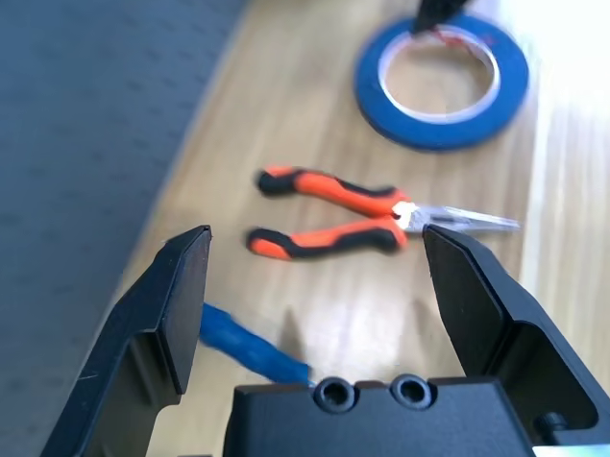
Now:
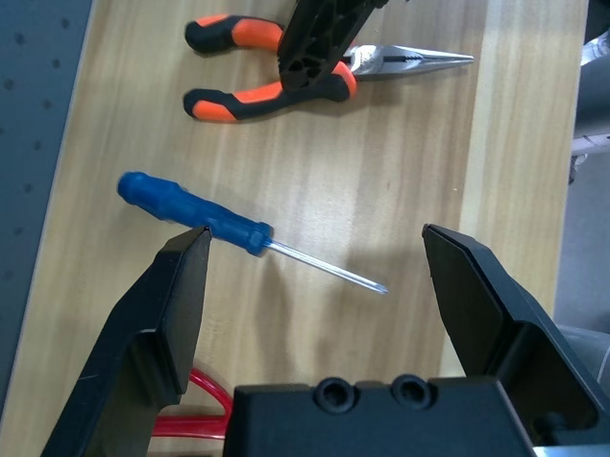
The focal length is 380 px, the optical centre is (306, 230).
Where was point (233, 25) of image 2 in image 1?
[297, 175]
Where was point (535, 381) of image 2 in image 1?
on the gripper
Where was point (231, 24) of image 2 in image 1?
[295, 174]
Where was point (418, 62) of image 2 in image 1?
[465, 226]
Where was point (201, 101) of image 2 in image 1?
[260, 239]
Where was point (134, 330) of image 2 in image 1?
on the gripper
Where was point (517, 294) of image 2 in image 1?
on the gripper
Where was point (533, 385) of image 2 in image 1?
on the gripper
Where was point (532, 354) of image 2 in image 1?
on the gripper
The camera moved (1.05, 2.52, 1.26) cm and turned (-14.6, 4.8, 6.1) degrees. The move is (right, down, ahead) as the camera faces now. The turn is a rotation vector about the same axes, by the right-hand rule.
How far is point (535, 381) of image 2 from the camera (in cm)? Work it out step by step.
In image 1: it moves with the camera, so can't triangulate
Depth by eye ≈ 8.1 cm
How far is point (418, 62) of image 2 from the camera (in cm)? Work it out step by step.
In image 1: (465, 226)
Lens distortion: small
Corrected for the turn = (465, 226) rotated by (14.6, -4.8, -6.1) degrees = (428, 113)
Parallax in y = 113 - 62 = 51 px
Pixels from centre = 113 - 230 = -117 px
Depth = (focal length · move down - pixels from centre · move ahead) / parallax = (380 · 2.52 - (-117) · 1.26) / 51 = (957.6 - (-147.42)) / 51 = 1105.02 / 51 = 21.7 cm
